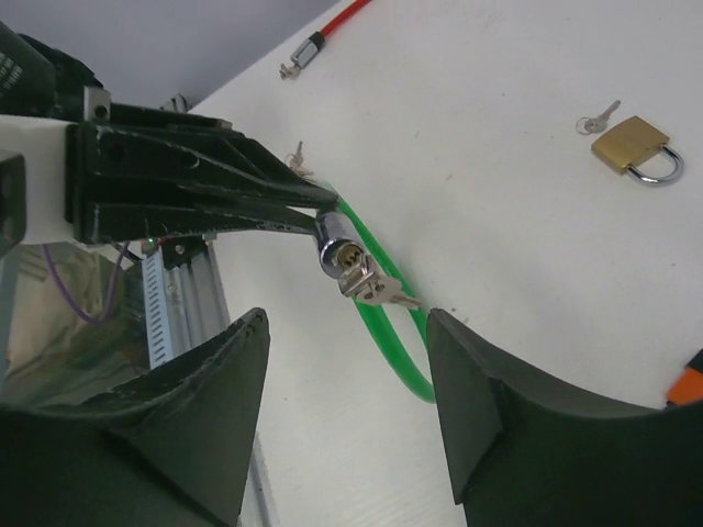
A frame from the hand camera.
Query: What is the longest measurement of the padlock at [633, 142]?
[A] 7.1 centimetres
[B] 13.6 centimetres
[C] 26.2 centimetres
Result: A
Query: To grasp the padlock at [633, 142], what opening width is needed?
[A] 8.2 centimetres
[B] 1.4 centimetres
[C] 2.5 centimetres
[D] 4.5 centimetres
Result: D
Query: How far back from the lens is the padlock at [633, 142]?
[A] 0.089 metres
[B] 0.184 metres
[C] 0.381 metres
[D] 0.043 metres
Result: C
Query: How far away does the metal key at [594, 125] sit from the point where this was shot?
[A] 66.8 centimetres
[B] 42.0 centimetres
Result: B
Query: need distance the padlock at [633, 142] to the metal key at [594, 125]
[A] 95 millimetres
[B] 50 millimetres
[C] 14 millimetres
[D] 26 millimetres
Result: B
